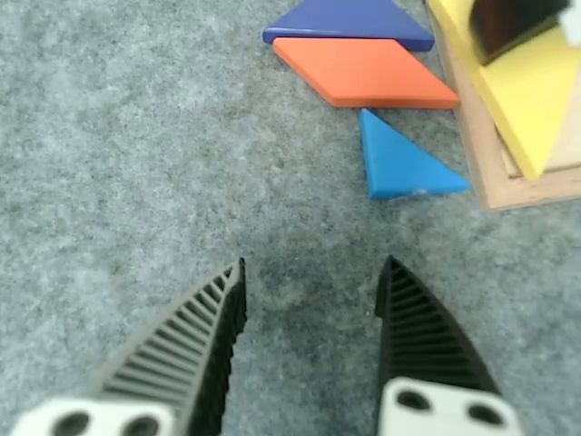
the spot at pixel (106,197) z-depth: 16 cm
farther target (the spot at pixel (122,76), the spot at pixel (543,16)): the spot at pixel (122,76)
closer to camera (the spot at pixel (511,417) vs the spot at pixel (564,161)): the spot at pixel (511,417)
dist the spot at pixel (523,406) to the spot at pixel (543,16): 12 cm
camera range to the spot at pixel (523,406): 14 cm
lens-to-spot at pixel (194,222) distance: 15 cm
range the spot at pixel (106,197) to the spot at pixel (511,417): 14 cm
